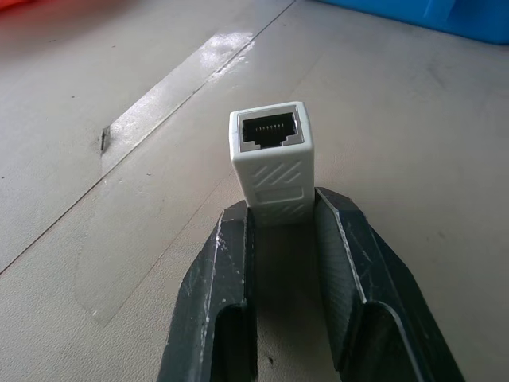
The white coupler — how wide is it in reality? I'd estimate 2.0 cm.
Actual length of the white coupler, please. I'd put the white coupler at 3.5 cm.
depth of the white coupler Maybe 8.0 cm.
